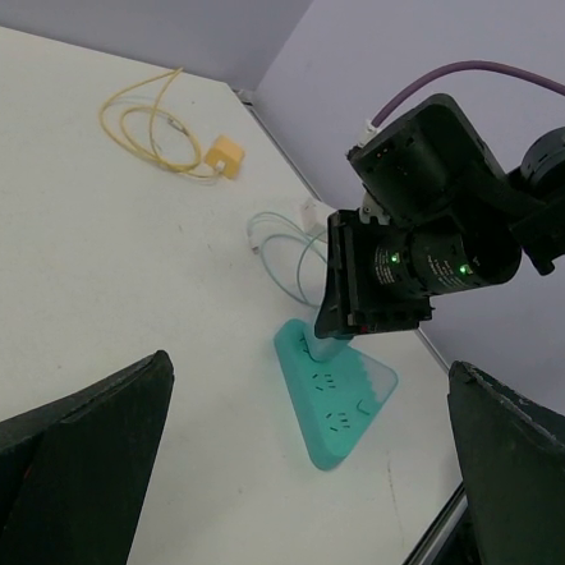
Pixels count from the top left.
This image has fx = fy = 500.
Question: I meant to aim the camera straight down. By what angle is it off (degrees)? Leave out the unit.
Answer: 55

